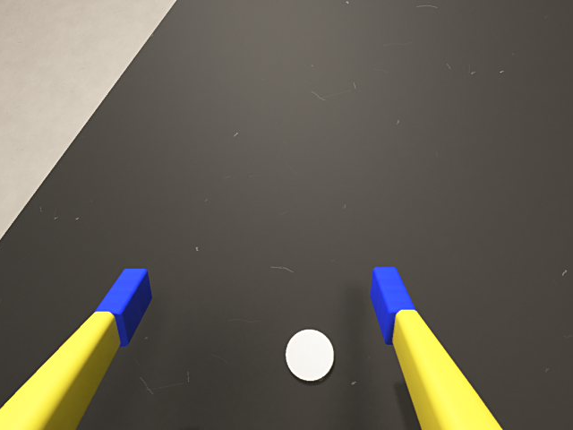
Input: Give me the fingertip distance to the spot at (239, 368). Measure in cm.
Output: About 5.3 cm
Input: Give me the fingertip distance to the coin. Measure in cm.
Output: About 4.7 cm
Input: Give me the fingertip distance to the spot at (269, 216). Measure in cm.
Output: About 5.8 cm
